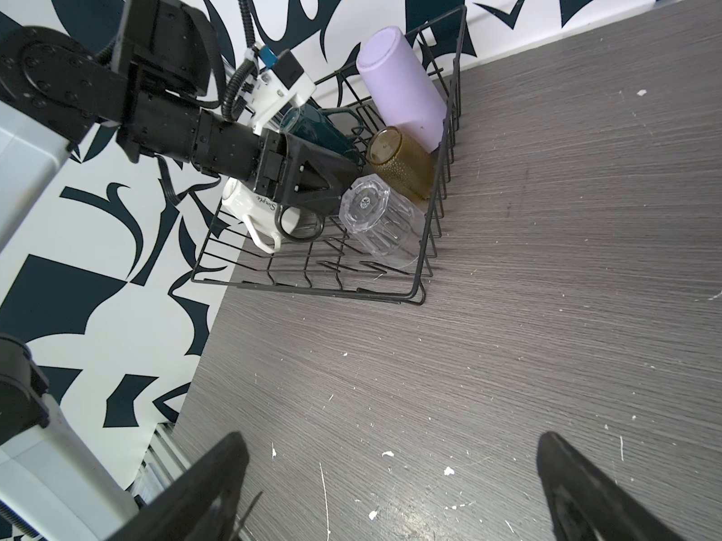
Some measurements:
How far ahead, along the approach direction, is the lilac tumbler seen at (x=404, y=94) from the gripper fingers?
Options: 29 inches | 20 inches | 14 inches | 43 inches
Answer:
14 inches
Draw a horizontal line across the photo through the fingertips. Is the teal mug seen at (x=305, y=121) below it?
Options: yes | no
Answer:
no
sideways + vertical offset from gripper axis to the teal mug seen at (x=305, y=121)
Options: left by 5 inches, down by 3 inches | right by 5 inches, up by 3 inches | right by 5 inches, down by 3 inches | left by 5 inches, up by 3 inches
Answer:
left by 5 inches, up by 3 inches
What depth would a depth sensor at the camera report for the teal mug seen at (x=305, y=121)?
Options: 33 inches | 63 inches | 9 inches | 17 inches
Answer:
17 inches
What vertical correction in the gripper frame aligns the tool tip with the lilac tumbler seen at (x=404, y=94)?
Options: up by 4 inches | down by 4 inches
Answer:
up by 4 inches
